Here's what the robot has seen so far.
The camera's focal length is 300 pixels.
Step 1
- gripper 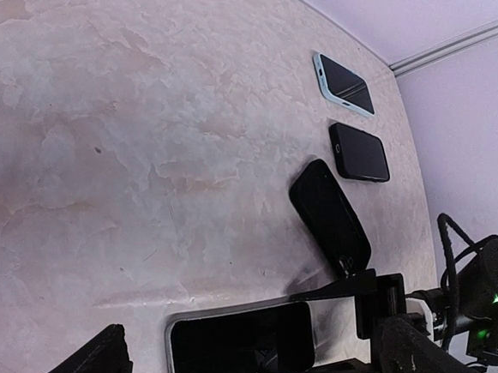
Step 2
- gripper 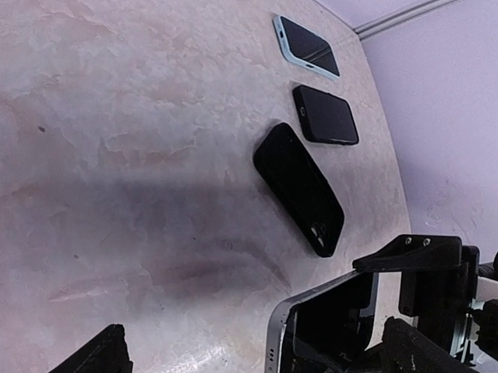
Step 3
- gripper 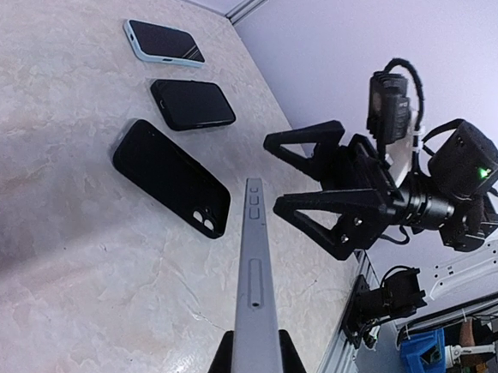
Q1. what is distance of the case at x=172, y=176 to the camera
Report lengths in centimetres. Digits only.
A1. 32.4

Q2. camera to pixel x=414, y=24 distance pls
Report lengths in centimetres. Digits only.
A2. 56.9

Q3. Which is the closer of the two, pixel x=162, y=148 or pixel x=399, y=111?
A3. pixel x=399, y=111

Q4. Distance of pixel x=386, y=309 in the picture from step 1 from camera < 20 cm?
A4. No.

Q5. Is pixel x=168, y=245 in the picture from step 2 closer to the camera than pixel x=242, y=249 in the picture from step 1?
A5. Yes.

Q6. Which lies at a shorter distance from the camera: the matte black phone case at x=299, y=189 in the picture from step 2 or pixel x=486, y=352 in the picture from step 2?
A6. pixel x=486, y=352 in the picture from step 2

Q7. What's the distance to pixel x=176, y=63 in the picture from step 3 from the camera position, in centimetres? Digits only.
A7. 42.8

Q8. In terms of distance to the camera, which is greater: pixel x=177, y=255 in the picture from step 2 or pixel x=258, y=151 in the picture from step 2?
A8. pixel x=258, y=151 in the picture from step 2

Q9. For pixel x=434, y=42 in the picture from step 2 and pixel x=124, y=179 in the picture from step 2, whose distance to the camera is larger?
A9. pixel x=434, y=42 in the picture from step 2

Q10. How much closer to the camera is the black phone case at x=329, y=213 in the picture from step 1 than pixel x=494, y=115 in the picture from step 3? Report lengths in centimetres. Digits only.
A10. 18.9

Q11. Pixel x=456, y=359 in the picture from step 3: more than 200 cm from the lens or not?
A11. No.

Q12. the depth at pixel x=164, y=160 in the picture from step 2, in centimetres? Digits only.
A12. 21.8

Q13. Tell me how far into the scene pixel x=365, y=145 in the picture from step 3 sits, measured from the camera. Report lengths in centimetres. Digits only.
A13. 27.7

